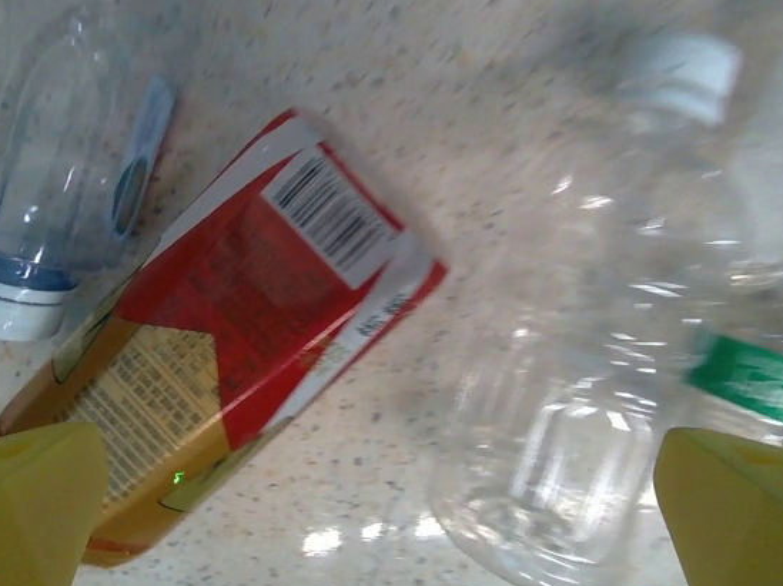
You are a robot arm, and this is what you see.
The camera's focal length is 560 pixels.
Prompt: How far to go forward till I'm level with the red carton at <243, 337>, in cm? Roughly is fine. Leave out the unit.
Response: 5

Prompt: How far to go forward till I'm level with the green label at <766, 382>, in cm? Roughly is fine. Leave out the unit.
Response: 6

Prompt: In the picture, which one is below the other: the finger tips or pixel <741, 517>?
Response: pixel <741, 517>

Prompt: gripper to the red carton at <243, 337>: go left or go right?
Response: left

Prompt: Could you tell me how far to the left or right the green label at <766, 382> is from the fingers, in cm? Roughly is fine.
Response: right by 11

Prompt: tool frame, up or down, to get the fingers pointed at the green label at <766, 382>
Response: down

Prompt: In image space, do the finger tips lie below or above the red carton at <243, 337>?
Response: below

